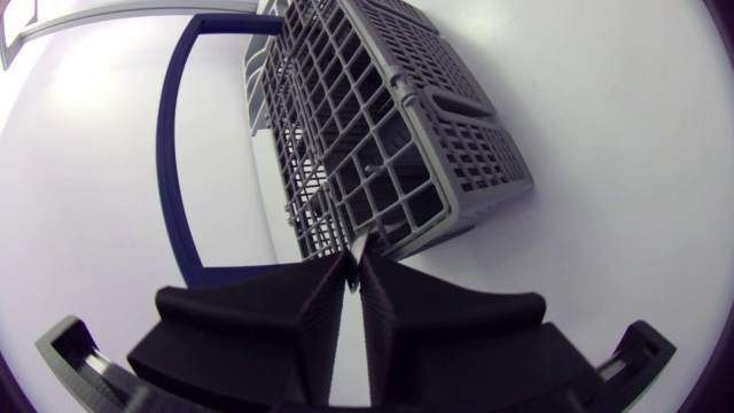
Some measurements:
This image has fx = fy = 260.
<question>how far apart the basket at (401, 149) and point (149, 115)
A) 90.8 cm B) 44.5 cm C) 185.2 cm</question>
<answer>A</answer>
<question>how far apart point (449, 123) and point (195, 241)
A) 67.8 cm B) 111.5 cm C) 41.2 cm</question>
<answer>A</answer>
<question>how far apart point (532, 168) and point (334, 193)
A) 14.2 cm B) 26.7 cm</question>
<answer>A</answer>
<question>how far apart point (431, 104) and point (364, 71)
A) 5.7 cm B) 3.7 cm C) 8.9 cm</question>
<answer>B</answer>
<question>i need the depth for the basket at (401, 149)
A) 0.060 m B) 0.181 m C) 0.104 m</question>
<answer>C</answer>
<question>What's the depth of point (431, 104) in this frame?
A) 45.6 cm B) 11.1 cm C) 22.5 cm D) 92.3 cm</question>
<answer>B</answer>
